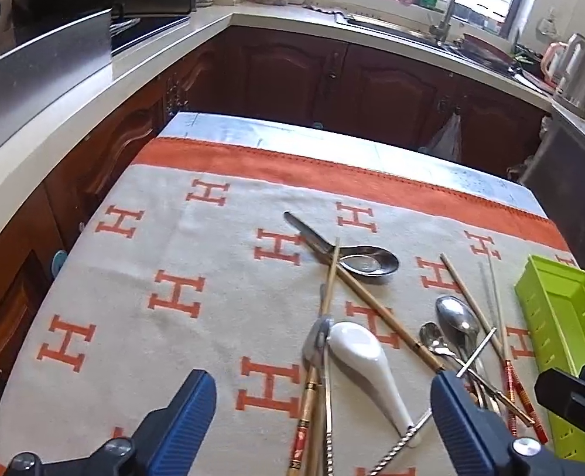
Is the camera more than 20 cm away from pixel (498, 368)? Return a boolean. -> True
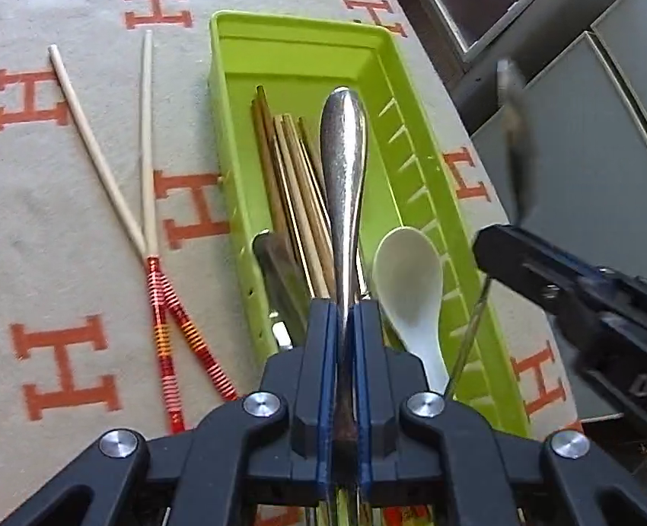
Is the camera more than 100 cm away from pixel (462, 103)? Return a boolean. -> False
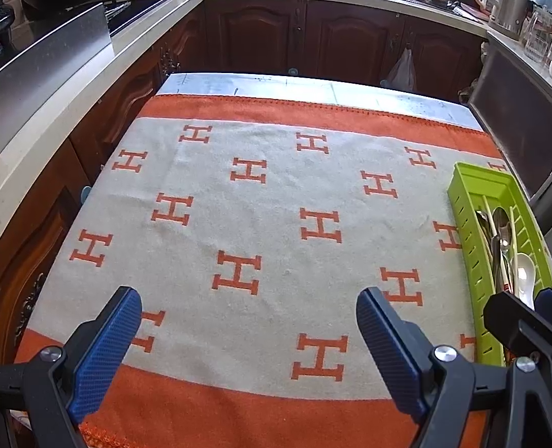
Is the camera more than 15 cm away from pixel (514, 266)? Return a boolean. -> True
